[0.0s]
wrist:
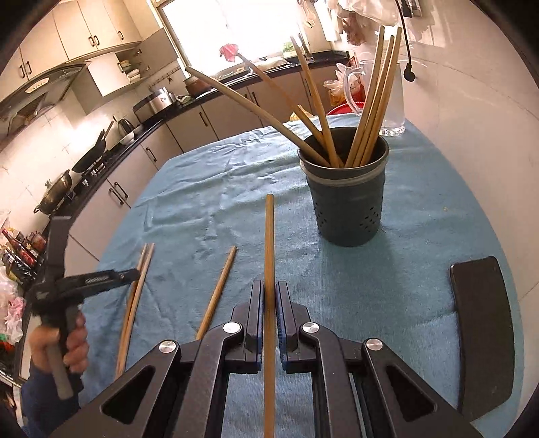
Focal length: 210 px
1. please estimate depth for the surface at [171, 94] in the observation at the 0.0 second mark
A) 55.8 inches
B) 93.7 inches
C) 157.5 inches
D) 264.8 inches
A)
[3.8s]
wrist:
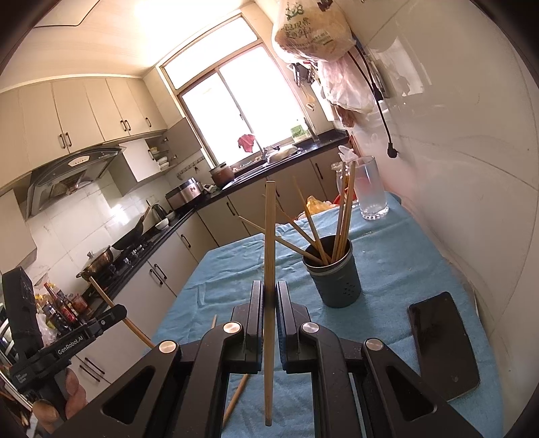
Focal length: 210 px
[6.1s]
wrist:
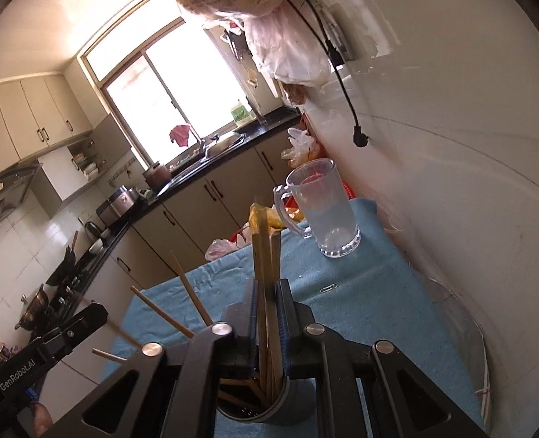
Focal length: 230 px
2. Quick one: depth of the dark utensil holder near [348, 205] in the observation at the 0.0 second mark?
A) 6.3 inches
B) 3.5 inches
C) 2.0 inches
A)
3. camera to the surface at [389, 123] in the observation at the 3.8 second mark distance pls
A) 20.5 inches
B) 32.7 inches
A)
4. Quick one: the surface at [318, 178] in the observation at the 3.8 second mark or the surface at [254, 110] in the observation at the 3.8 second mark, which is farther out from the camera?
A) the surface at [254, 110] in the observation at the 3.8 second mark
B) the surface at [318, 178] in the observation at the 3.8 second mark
A)
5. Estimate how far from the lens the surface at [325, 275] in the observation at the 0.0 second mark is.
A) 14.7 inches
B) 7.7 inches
B)
